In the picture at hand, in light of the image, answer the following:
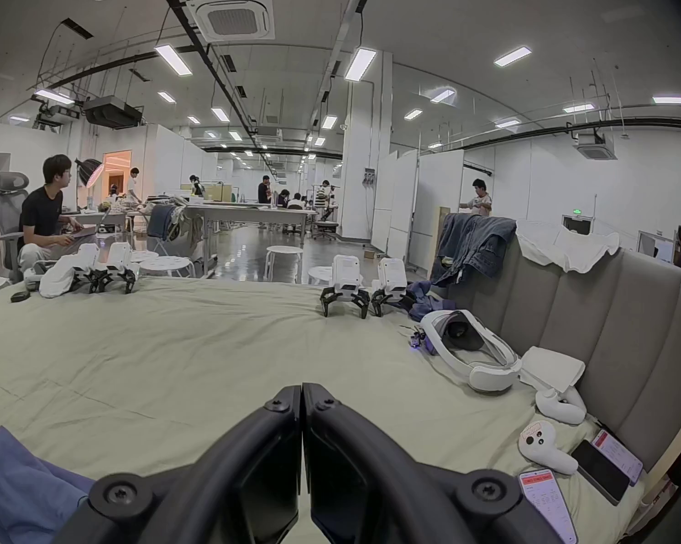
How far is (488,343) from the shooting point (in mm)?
519

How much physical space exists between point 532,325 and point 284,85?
7.90m

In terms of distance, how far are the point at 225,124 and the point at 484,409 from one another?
8502 mm

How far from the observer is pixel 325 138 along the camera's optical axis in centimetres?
681.5

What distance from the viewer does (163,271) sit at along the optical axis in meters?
1.16

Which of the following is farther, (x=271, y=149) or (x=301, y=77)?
(x=271, y=149)

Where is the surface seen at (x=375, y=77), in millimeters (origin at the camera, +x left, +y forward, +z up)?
(-1032, 5278, 4823)

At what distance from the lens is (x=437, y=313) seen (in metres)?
0.67

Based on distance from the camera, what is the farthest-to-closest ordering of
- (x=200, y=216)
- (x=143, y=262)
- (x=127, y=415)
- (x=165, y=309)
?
1. (x=200, y=216)
2. (x=143, y=262)
3. (x=165, y=309)
4. (x=127, y=415)

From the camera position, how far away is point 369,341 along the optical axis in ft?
2.19

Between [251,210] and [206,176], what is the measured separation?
231.01 inches

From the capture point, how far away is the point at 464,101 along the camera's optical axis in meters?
6.20

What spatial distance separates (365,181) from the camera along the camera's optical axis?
589.5 centimetres

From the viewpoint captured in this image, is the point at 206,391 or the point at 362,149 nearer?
the point at 206,391

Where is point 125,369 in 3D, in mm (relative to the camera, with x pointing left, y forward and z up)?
(420, 369, -197)

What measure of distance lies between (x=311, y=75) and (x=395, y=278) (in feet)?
23.43

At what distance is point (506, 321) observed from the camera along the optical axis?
26.88 inches

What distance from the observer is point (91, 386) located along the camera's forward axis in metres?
0.29

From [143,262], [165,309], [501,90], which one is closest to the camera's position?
[165,309]

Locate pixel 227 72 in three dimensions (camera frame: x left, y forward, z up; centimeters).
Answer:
(290.0, 529.0, 557.5)

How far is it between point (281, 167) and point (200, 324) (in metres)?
7.20

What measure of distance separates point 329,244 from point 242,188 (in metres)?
3.33
